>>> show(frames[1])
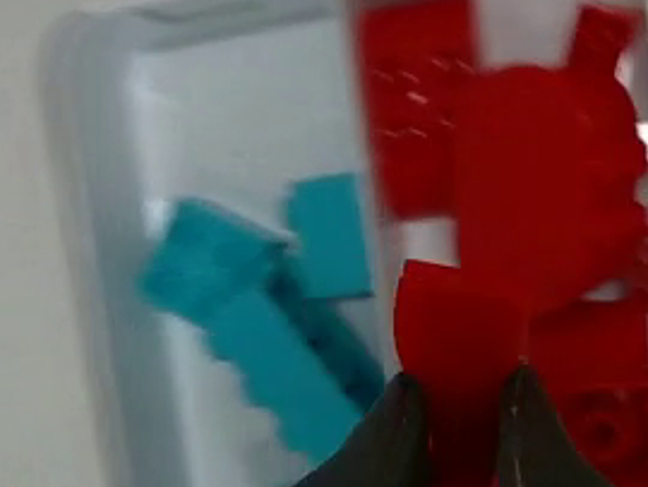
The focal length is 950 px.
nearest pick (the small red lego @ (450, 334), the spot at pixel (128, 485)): the small red lego @ (450, 334)
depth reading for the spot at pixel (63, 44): 271 mm
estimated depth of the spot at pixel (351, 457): 106 mm
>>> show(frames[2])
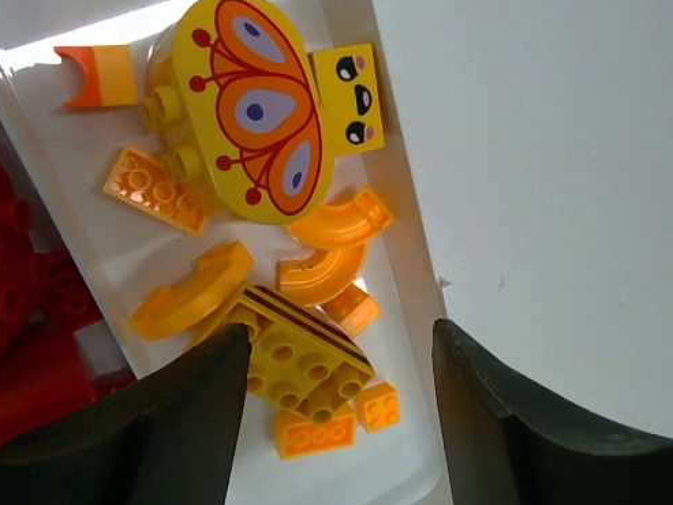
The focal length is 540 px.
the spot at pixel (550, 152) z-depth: 247 mm
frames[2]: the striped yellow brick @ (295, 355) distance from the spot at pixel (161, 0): 120 mm
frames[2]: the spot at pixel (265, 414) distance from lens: 217 mm
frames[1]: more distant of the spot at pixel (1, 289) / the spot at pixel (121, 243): the spot at pixel (1, 289)
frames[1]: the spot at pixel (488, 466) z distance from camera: 136 mm
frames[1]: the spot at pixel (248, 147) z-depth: 295 mm
